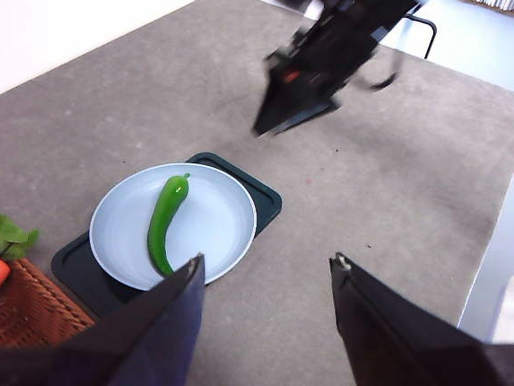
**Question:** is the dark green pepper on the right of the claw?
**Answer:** no

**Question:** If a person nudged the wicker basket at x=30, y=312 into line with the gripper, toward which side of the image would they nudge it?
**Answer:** right

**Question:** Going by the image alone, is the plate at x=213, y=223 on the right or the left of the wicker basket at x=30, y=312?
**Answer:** right

